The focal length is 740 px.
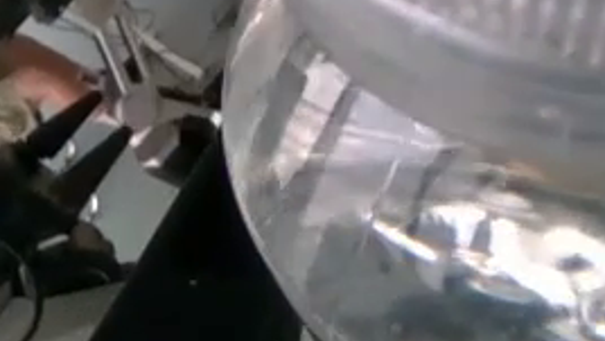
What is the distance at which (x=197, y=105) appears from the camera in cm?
207.5

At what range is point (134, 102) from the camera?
1747mm

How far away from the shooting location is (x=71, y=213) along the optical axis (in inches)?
24.45

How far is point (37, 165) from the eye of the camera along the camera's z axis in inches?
25.69

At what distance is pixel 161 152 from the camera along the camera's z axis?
6.598 feet

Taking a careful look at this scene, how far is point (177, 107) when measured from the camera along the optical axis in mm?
1990

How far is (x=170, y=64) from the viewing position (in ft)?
7.544

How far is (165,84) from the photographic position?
6.931ft
